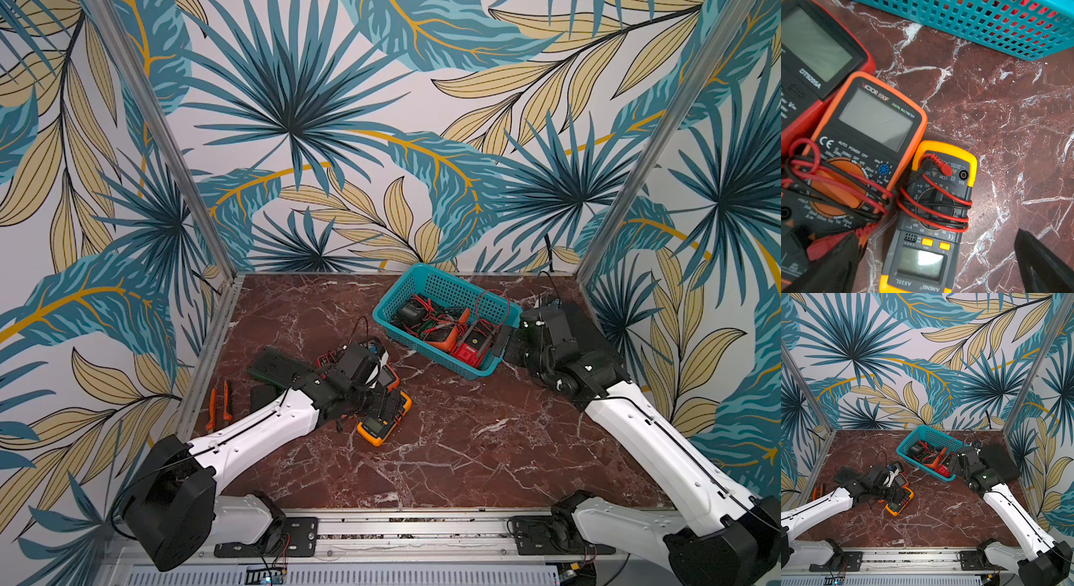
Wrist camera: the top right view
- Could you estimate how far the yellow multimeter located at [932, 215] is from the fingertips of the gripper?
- Roughly 2.2 in
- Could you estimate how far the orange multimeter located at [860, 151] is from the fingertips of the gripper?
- Roughly 3.6 in
